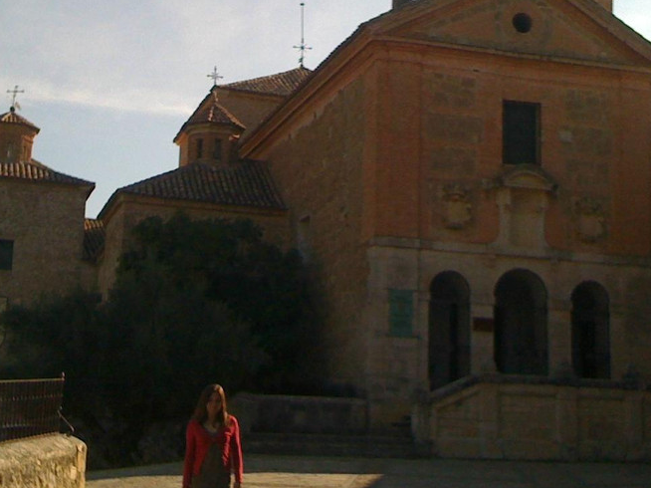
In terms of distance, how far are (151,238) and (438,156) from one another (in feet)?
26.1

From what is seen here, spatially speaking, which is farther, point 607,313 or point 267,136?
point 267,136

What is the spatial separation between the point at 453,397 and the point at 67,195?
20.8 m

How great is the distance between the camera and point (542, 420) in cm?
2133

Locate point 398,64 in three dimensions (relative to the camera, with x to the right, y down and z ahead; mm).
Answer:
(1672, -4110, 24611)

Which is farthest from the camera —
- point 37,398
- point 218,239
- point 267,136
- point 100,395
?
point 267,136

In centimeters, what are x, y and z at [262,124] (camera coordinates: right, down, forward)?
(-197, -371, 3350)

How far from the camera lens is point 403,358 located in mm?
23447

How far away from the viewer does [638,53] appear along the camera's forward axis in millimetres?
26552

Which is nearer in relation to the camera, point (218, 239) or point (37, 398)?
point (37, 398)

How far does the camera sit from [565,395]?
21.5 metres

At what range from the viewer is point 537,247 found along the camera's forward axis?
2500cm

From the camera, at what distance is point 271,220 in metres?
30.7

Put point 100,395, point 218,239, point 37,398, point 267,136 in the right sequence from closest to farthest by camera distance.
1. point 37,398
2. point 100,395
3. point 218,239
4. point 267,136

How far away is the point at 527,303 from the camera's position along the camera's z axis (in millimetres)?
26113

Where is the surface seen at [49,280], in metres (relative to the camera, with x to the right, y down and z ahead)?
(-9.42, 1.24, 36.63)

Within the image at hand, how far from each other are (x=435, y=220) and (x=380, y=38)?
432cm

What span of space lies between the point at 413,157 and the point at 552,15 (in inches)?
211

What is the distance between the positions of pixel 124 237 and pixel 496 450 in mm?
12920

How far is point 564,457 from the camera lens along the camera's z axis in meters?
21.3

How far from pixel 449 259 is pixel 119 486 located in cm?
1138

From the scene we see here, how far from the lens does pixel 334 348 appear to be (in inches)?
1015
